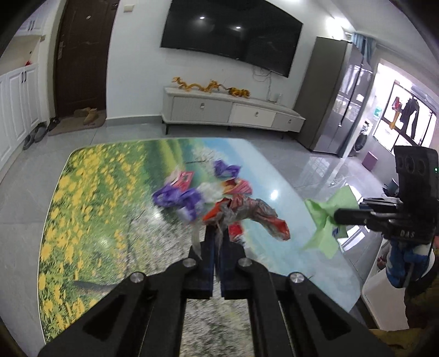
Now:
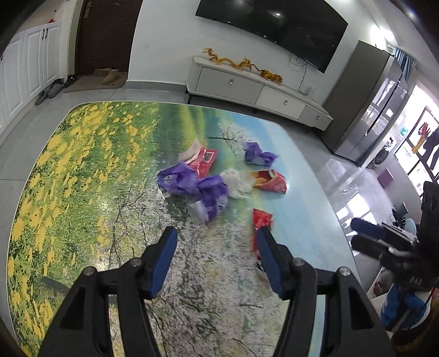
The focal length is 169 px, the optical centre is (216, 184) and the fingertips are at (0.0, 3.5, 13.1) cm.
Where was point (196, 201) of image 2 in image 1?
[181, 208]
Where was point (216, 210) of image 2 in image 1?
[196, 212]
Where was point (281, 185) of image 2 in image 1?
[246, 188]
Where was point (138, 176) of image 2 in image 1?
[138, 199]
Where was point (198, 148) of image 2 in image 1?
[178, 172]
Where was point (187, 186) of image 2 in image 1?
[174, 199]
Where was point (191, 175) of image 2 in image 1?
[175, 191]
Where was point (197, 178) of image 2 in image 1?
[180, 192]
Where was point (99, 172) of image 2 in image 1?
[108, 200]
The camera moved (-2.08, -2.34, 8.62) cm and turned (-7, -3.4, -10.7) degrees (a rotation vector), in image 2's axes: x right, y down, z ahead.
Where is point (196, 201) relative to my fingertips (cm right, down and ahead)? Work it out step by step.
In image 1: (181, 208)
Lens distortion: small
With the camera's turn undone = (181, 208) rotated by (7, 3.4, 10.7) degrees = (190, 181)
Parallax in y = 181 − 201 = -20 px
Pixels from centre = 181 − 184 = -3 px
Depth = (focal length × move down − pixels from centre × move ahead) / parallax = (169 × (-2.34) − (-3) × 8.62) / (-20) = (-395.46 − (-25.86)) / (-20) = -369.6 / (-20) = 18.5 cm
Right of the camera = (x − centre x) × depth / focal length = (196 − 216) × 18.5 / 169 = -2.2 cm
Down from the camera = (y − centre y) × depth / focal length = (201 − 184) × 18.5 / 169 = 1.9 cm
Offset = (right, down, depth) − fingertips = (-2.2, 1.9, 18.5) − (0.0, 3.5, 13.1) = (-2.2, -1.6, 5.4) cm
Would the fingertips close on that exact spot? no
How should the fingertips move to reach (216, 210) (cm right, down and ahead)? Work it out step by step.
In image 1: (196, 212)
Lens distortion: small
With the camera's turn undone = (196, 212) rotated by (7, 3.4, 10.7) degrees = (203, 188)
Parallax in y = 188 − 210 = -22 px
Pixels from centre = 188 − 184 = 4 px
Depth = (focal length × move down − pixels from centre × move ahead) / parallax = (169 × (-2.34) − 4 × 8.62) / (-22) = (-395.46 − 34.48) / (-22) = -429.94 / (-22) = 19.5 cm
Right of the camera = (x − centre x) × depth / focal length = (216 − 216) × 19.5 / 169 = 0.0 cm
Down from the camera = (y − centre y) × depth / focal length = (210 − 184) × 19.5 / 169 = 3.0 cm
Offset = (right, down, depth) − fingertips = (0.0, 3.0, 19.5) − (0.0, 3.5, 13.1) = (0.0, -0.5, 6.4) cm
Would the fingertips close on that exact spot? no
